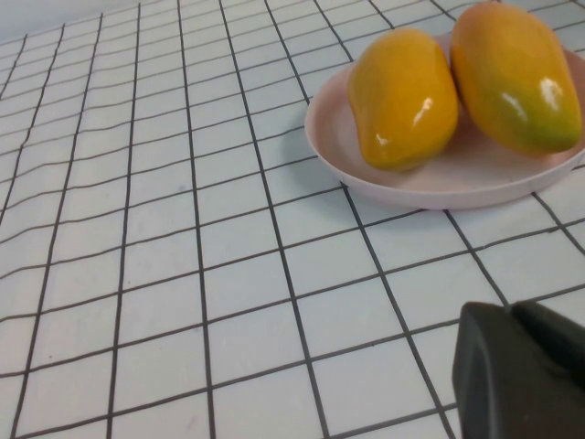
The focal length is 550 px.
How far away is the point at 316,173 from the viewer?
1.208ft

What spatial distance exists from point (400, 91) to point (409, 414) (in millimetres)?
177

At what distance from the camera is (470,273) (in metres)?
0.280

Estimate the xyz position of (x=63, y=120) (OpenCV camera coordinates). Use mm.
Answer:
(-204, -96, 504)

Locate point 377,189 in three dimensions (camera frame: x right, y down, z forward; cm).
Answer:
(5.0, -2.1, 31.5)

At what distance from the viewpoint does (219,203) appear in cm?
36.6

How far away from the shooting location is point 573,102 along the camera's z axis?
29.1 centimetres

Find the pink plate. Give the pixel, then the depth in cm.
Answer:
(439, 187), 32.9 cm

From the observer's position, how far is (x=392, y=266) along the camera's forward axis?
294 millimetres

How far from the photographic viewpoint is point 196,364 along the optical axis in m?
0.275

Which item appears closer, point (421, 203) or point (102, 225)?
point (421, 203)

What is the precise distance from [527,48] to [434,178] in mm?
87

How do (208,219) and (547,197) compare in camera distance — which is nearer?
(547,197)

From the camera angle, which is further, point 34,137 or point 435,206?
point 34,137

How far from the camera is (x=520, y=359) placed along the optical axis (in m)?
0.088

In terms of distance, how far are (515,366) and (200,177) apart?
1.071 ft

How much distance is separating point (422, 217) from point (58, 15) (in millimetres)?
586

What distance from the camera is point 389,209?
327mm
